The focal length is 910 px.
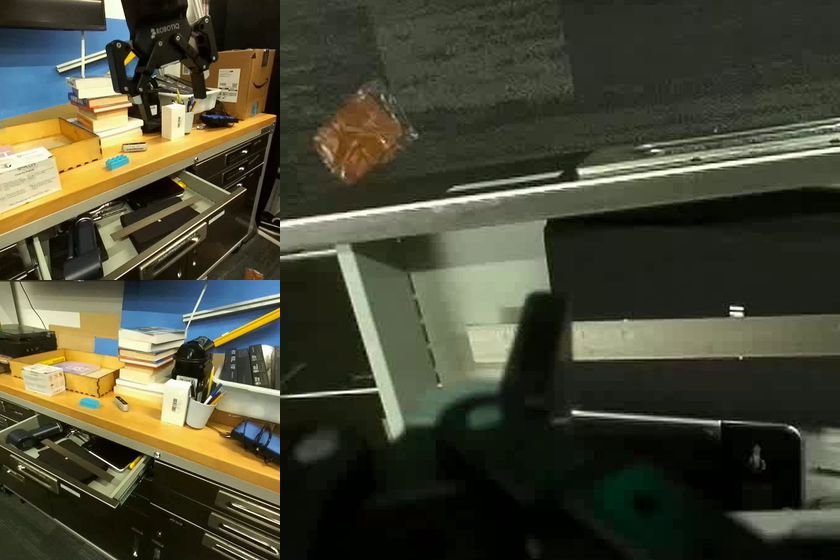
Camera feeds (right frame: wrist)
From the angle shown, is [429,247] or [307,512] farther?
[429,247]

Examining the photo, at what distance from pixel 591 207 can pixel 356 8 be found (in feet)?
3.884

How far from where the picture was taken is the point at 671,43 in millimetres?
1412

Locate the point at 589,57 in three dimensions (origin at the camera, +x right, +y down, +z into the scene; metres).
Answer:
(0.049, -0.358, 1.462)

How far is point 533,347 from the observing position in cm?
13.5

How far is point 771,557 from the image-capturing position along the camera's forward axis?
8.0 cm

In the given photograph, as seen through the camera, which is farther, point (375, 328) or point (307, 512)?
point (375, 328)

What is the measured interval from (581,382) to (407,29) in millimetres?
1089

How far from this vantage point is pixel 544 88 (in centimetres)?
150.5

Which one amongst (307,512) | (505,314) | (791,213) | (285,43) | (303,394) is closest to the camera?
(307,512)

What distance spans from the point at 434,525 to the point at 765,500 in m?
0.494

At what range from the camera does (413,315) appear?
2.087 ft

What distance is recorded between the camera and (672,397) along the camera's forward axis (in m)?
0.592

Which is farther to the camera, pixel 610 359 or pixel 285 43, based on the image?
pixel 285 43

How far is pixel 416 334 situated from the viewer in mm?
636

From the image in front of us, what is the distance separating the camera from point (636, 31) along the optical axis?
142.3cm

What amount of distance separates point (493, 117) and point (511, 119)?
33mm

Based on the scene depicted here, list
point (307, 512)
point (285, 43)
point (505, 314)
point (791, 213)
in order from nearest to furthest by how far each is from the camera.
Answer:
point (307, 512), point (791, 213), point (505, 314), point (285, 43)

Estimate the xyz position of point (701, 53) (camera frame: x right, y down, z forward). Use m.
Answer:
(0.220, -0.353, 1.402)

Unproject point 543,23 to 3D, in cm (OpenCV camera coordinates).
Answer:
(-2.4, -41.2, 146.7)

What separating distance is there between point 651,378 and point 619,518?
0.509 meters

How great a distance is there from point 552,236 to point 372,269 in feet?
0.395

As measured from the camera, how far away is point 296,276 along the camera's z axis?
146.2 cm
